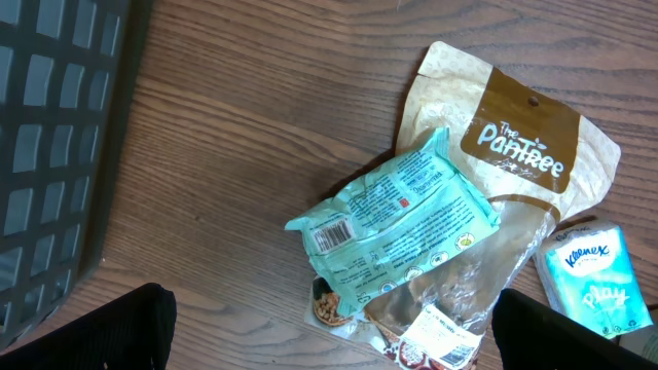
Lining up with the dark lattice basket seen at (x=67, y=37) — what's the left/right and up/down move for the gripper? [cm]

Left: 14.2 centimeters; up: 6.6 centimeters

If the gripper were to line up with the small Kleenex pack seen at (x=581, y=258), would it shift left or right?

Right

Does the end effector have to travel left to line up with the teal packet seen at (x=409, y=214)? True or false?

False

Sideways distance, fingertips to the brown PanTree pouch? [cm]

Right: 12.9 centimeters

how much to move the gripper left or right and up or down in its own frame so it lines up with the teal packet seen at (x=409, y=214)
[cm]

Right: 5.2 centimeters; down: 3.8 centimeters

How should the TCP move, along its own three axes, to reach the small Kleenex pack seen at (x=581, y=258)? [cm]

Right: 16.9 centimeters; down: 6.8 centimeters; forward: 10.7 centimeters

